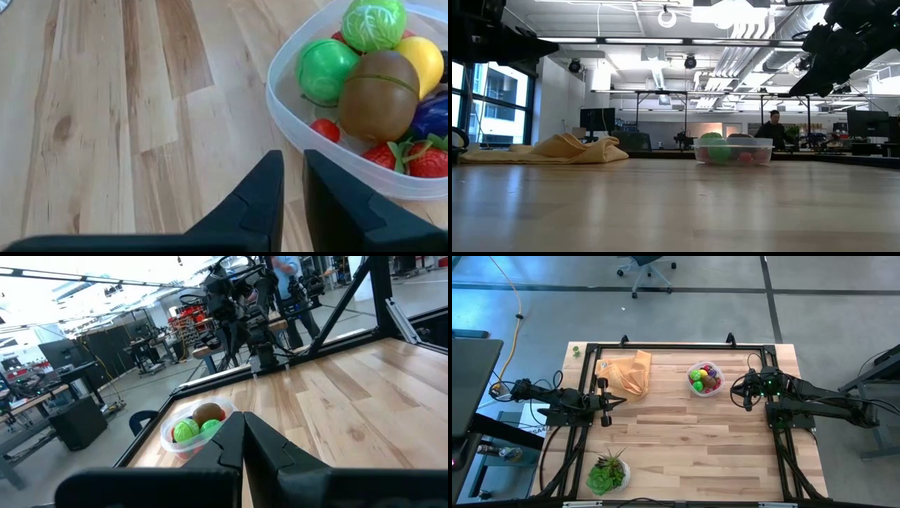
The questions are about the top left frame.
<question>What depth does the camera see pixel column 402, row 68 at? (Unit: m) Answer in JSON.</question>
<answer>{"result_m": 0.206}</answer>
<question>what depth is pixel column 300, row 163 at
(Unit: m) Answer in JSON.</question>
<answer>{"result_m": 0.266}</answer>
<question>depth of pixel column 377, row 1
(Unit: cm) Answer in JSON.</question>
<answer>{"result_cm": 23.8}</answer>
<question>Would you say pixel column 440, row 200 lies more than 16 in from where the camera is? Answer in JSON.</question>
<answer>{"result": false}</answer>
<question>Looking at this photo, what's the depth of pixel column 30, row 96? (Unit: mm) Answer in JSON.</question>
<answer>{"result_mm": 394}</answer>
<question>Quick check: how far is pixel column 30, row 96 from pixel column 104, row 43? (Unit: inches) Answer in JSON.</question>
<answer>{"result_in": 3.8}</answer>
